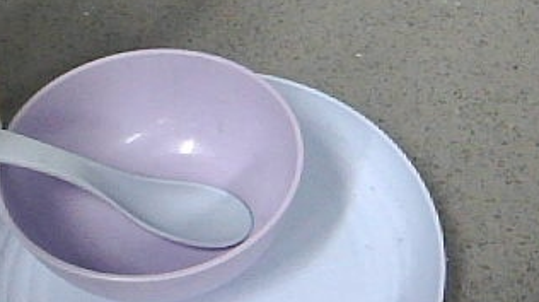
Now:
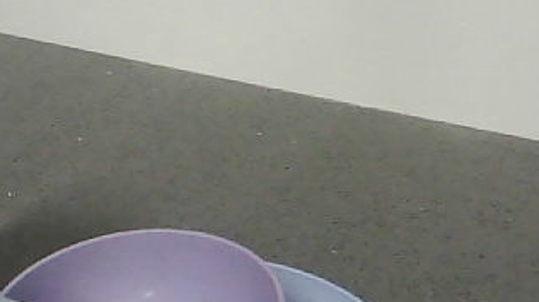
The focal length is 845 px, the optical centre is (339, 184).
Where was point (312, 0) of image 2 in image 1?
out of view
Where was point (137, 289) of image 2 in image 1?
[152, 107]
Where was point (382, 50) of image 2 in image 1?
out of view
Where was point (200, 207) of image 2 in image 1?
out of view
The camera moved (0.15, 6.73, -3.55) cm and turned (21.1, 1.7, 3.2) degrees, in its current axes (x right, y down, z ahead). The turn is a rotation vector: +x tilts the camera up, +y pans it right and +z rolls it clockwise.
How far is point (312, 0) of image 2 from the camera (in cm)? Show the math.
In image 1: out of view, so can't triangulate
Depth ≈ 70.6 cm
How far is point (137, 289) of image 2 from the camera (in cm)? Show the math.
In image 1: (152, 107)
Lens distortion: small
Without the rotation = (152, 107) rotated by (-21.1, -1.7, -3.2) degrees = (122, 437)
Parallax in y = 437 - 289 = 148 px
Pixels from centre = 437 - 184 = 253 px
Depth = (focal length × move down - pixels from centre × move ahead) / parallax = (845 × 6.73 - 253 × (-3.55)) / 148 = (5686.85 - (-898.15)) / 148 = 6585 / 148 = 44.5 cm
